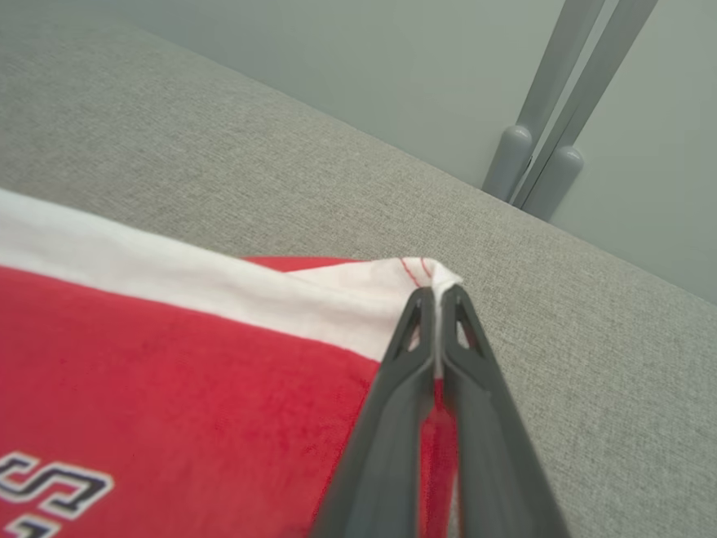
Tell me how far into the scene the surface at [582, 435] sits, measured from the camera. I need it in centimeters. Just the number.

15

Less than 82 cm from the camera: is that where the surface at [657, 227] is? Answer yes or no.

Yes

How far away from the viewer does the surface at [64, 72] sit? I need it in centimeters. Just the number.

27

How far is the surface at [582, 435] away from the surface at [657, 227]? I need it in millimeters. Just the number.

446

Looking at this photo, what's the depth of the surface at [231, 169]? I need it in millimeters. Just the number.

229

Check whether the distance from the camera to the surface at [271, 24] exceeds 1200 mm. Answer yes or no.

No

